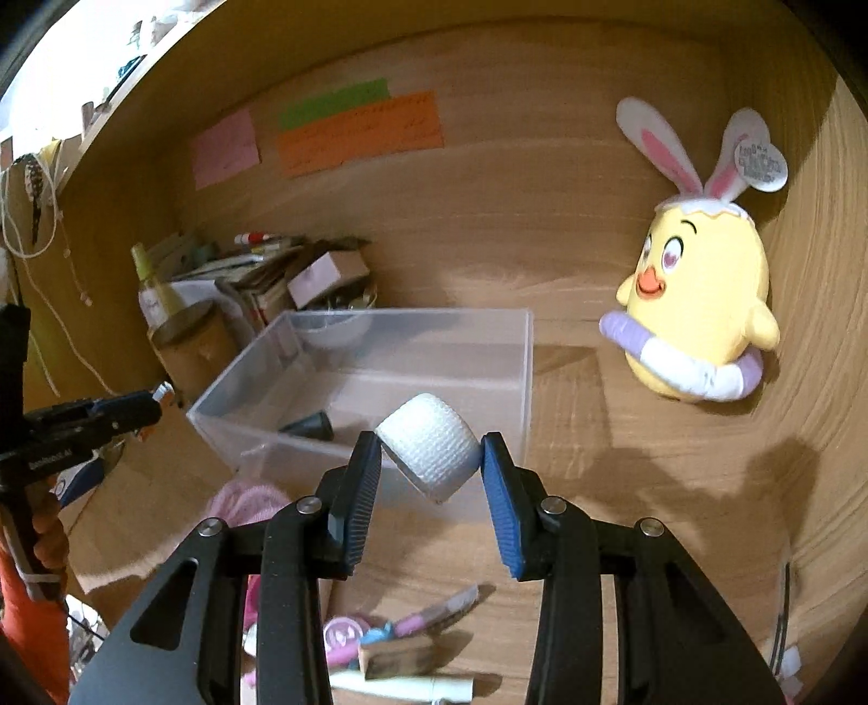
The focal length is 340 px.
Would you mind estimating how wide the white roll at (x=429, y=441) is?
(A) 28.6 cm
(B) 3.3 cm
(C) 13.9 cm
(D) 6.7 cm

B

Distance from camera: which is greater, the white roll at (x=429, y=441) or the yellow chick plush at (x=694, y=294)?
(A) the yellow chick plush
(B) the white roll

A

